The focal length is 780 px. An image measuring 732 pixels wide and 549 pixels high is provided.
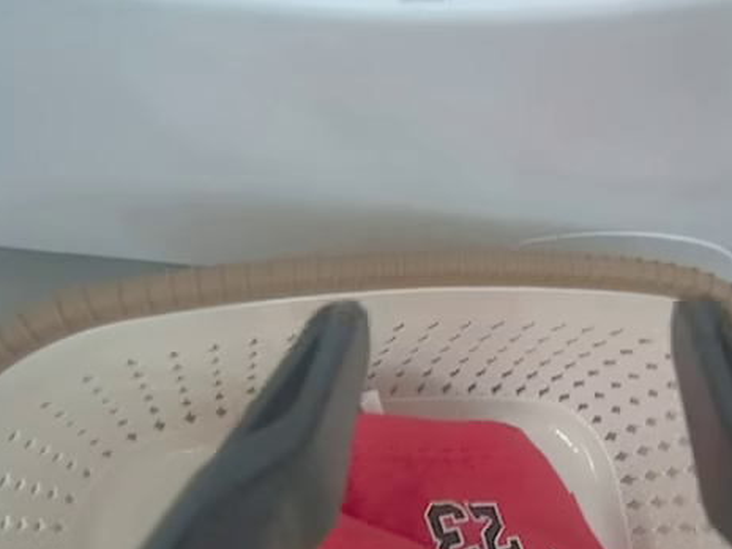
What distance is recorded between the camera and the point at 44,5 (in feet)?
0.57

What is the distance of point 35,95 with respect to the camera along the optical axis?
0.703ft

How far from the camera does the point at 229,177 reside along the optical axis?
0.848 feet

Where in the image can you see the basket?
(29, 434)

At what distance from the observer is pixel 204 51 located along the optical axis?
7.31 inches

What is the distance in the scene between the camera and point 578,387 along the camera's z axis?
0.989 feet

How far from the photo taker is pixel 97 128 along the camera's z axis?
9.02 inches

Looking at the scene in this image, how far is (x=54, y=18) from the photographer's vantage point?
0.585ft

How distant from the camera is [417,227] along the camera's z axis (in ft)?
0.95
